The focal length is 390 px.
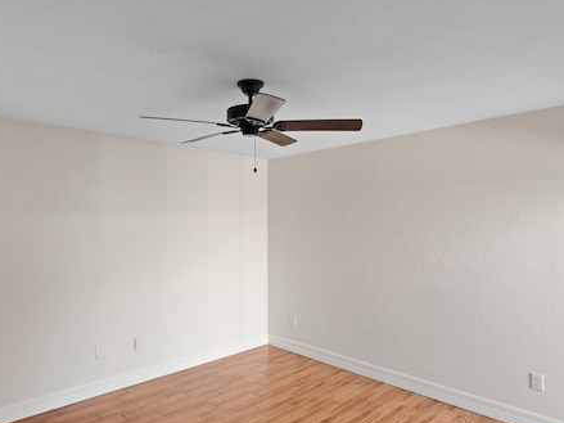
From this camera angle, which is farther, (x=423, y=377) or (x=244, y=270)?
(x=244, y=270)

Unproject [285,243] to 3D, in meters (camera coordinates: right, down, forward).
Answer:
(0.03, 0.41, 5.14)

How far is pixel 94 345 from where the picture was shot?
360cm

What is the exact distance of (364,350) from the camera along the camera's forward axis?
4323 millimetres

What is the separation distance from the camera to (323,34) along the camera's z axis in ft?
6.04

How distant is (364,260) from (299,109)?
1988 mm

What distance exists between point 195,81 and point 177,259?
2.43 m

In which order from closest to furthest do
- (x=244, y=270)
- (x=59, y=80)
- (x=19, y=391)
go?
(x=59, y=80)
(x=19, y=391)
(x=244, y=270)

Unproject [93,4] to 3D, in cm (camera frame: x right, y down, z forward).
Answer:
(-77, -84, 151)

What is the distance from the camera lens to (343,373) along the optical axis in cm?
434

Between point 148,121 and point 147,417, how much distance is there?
2479mm

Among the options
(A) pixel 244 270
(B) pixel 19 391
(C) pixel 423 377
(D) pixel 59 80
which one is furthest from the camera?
(A) pixel 244 270

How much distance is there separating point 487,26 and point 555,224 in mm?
2000

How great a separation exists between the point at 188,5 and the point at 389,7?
829 millimetres

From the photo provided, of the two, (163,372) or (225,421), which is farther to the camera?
(163,372)

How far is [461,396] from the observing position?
3.63 metres

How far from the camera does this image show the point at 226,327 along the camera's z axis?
4.81 m

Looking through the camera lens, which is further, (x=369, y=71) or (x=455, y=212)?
(x=455, y=212)

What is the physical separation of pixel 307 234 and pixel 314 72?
280 cm

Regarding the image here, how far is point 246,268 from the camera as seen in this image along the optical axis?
16.7 feet

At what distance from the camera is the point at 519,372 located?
3.34 m

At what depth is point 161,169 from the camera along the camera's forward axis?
4149 millimetres

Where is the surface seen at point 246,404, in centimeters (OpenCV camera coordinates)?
(-33, 170, 352)
